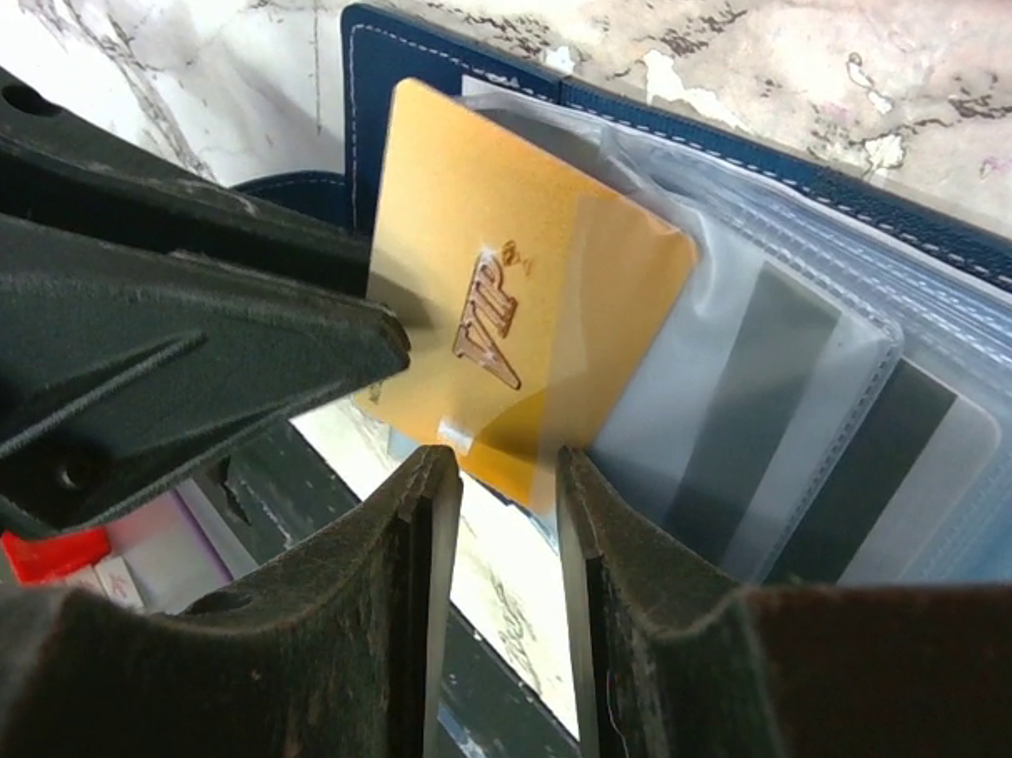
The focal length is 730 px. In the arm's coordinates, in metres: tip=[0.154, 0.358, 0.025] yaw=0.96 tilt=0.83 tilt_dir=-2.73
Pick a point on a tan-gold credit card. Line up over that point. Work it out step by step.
Tan-gold credit card: pixel (529, 274)
Where the gripper would land: (527, 448)
Offset right in the picture ~ 0.002 m
Offset up in the picture ~ 0.039 m
Picture right, in the arm's axes = (cos(yaw), sin(yaw)) = (cos(0.96), sin(0.96)) = (0.574, 0.819)
Picture up, in the arm's axes = (-sin(yaw), cos(yaw)) = (-0.819, 0.574)
Move = offset right * picture right + offset up * picture up = 0.002 * (0.574, 0.819) + 0.039 * (-0.819, 0.574) = (-0.031, 0.024) m
New position = tip + move = (0.154, 0.358) + (-0.031, 0.024) = (0.123, 0.382) m
Distance to move = sqrt((-0.031)**2 + 0.024**2) = 0.039 m
Lined up before moving (within 0.02 m)? 0.039 >= 0.02, so no
